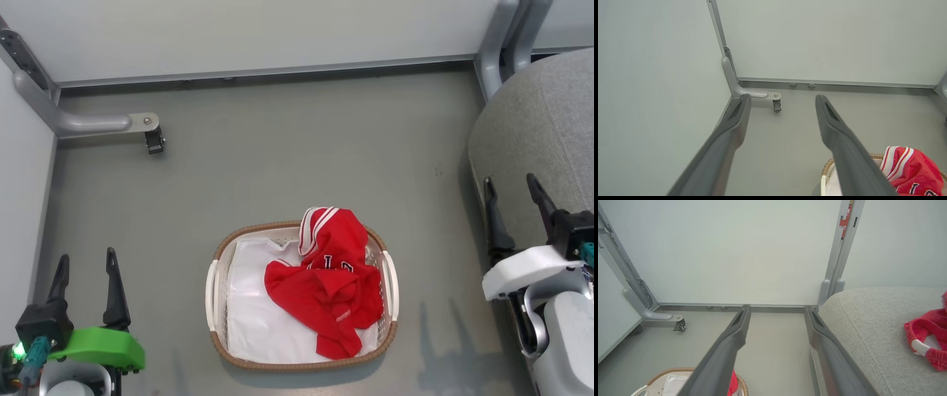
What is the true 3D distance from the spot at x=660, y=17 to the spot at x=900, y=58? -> ~0.799 meters
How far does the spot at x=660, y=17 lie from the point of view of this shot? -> ~0.308 meters
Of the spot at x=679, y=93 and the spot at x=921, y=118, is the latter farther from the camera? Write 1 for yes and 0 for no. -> 1
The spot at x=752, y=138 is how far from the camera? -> ~0.623 meters
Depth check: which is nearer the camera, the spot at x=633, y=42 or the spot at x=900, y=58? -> the spot at x=633, y=42
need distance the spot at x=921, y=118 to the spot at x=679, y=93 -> ~0.890 meters
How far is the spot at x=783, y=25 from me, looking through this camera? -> ~0.590 meters
